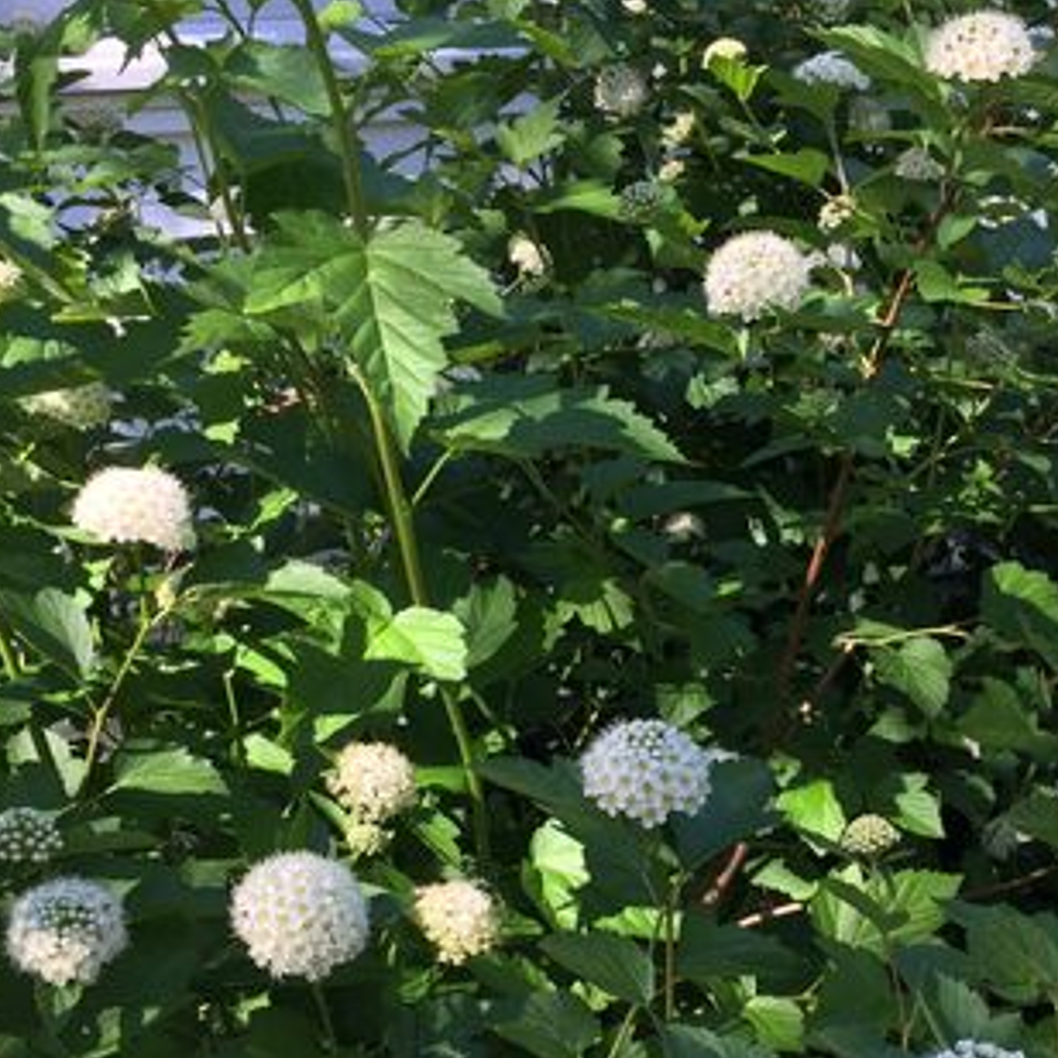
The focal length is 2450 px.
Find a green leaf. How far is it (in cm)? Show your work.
Position in the image: (379, 300)
Edges: (276, 242), (444, 341)
Apparent size = √((444 − 276)² + (341 − 242)²) = 195 px
Physical size ≈ 5.8 cm
Depth = focal length × physical size / apparent size = 2450 × 5.8 / 195 = 72.9 cm
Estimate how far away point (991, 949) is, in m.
0.792
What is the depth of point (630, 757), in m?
0.806
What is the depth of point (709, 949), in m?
0.807
